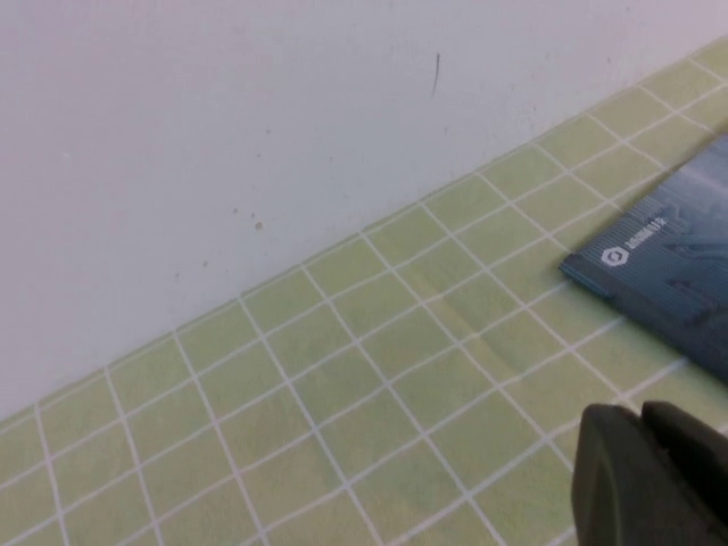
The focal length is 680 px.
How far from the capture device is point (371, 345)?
1.635 ft

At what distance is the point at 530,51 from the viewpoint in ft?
1.71

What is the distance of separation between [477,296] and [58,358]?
1.029 feet

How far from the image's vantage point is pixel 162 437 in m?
0.49

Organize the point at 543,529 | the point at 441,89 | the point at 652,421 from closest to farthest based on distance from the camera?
the point at 652,421 < the point at 543,529 < the point at 441,89

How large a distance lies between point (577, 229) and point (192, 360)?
0.31 metres

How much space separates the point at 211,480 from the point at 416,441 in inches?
5.52

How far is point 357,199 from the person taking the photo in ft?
1.80

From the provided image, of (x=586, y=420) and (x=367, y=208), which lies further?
(x=367, y=208)

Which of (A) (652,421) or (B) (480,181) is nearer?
(A) (652,421)

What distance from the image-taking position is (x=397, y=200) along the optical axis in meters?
0.57

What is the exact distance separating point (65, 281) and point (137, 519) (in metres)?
0.17

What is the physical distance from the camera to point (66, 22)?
0.38 metres

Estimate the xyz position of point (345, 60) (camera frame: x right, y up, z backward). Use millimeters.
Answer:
(-10, 150, -466)

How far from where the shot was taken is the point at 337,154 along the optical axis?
20.12 inches

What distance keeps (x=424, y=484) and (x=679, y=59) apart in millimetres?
445

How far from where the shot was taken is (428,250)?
54.4 centimetres

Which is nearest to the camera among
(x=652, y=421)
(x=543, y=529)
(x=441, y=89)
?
(x=652, y=421)

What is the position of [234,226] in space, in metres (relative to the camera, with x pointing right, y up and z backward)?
(-0.093, 0.041, -0.511)

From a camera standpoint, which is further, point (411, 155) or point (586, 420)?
point (411, 155)

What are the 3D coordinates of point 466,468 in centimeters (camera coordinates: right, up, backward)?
(6.3, -10.9, -40.5)

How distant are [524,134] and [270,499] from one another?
0.35 metres

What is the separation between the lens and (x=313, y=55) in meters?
0.46
